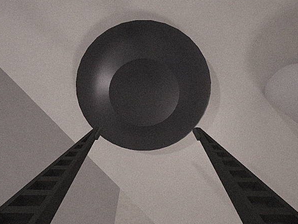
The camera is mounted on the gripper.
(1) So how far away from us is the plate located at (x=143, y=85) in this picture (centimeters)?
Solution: ~20.2cm
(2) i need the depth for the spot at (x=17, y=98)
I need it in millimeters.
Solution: ~550mm
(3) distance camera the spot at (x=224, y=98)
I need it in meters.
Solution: ~0.220m
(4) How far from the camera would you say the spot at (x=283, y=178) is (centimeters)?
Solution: ~30.9cm
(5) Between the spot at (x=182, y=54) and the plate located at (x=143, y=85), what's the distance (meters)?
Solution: ~0.066m
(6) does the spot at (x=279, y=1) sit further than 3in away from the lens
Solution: Yep
